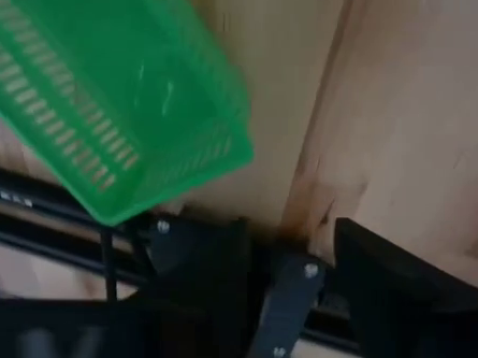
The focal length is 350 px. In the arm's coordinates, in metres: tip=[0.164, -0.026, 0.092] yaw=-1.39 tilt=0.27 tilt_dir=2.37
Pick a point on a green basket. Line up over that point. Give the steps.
Green basket: at (88, 56)
Where the gripper would land: (325, 121)
Error right in the picture ~ -0.142 m
Error up in the picture ~ 0.035 m
Picture right, in the arm's axes = (cos(yaw), sin(yaw)) = (cos(-1.39), sin(-1.39)) = (0.180, -0.984)
Picture up, in the arm's axes = (-sin(yaw), cos(yaw)) = (0.984, 0.180)
Move = error right * picture right + error up * picture up = -0.142 * (0.180, -0.984) + 0.035 * (0.984, 0.180) = (0.009, 0.146) m
New position = tip + move = (0.164, -0.026) + (0.009, 0.146) = (0.173, 0.120) m
Length of the move = sqrt(0.009**2 + 0.146**2) = 0.146 m
Lined up already (within 0.02 m)? 0.146 >= 0.02, so no
